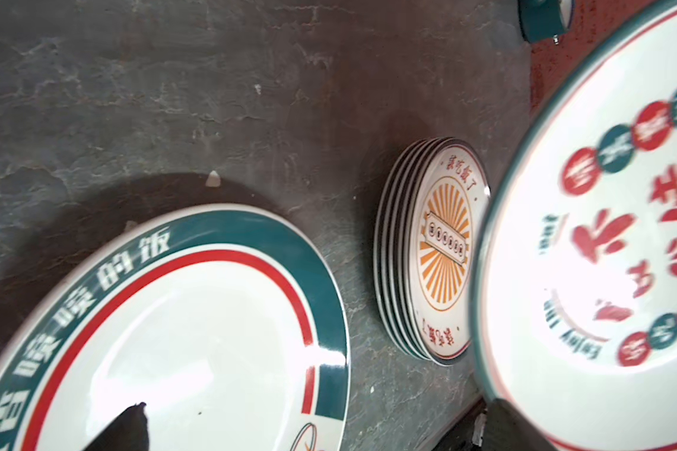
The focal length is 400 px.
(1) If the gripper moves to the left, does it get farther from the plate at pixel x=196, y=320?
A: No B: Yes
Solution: A
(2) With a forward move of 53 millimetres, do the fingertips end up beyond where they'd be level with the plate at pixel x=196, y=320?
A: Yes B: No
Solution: B
